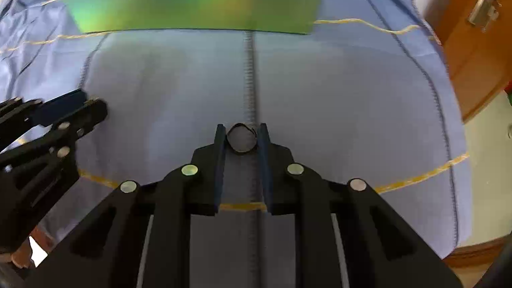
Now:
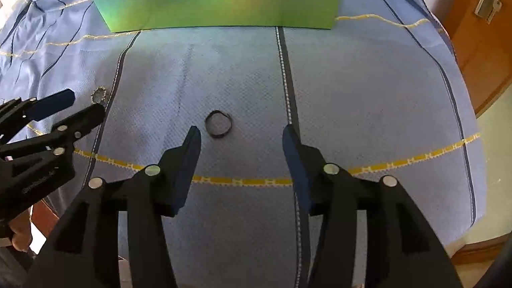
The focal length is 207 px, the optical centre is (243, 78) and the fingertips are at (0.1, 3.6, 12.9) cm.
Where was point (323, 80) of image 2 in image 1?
[297, 90]
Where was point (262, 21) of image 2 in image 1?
[239, 25]
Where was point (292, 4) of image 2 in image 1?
[267, 6]
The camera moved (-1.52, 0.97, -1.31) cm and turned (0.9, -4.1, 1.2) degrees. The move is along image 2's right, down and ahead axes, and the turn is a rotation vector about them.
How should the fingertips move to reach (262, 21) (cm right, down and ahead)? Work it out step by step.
In image 1: (239, 25)
Lens distortion: too large to triangulate
Estimated depth ≈ 20.0 cm
Right of the camera = (x − centre x) × depth / focal length = (262 − 243) × 20.0 / 207 = 1.8 cm
Down from the camera = (y − centre y) × depth / focal length = (21 − 78) × 20.0 / 207 = -5.5 cm
Offset = (right, down, depth) − fingertips = (1.8, -5.5, 20.0) − (0.1, 3.6, 12.9) = (1.7, -9.1, 7.1) cm
If I closed now, would that point be between the fingertips? no
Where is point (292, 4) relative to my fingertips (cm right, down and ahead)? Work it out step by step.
In image 1: (267, 6)
Lens distortion: too large to triangulate
Estimated depth ≈ 17.9 cm
Right of the camera ≈ 4.5 cm
Down from the camera ≈ -6.8 cm
Offset = (right, down, depth) − fingertips = (4.5, -6.8, 17.9) − (0.1, 3.6, 12.9) = (4.4, -10.4, 5.0) cm
If I closed now, would that point be between the fingertips? no
